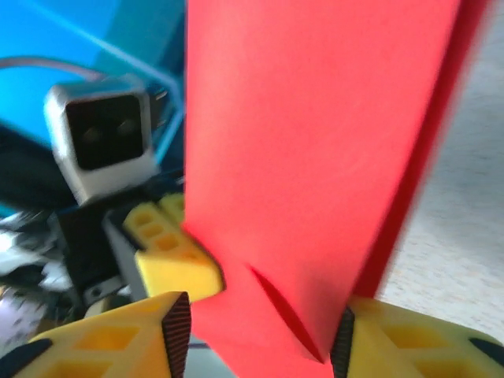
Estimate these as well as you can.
(1) Estimate the distance between the camera and the red paper seen at (287, 168). Answer in meters.
Solution: 0.086
(2) I want to point straight at the red paper seen at (287, 168). In my camera view, up or down?
Solution: up
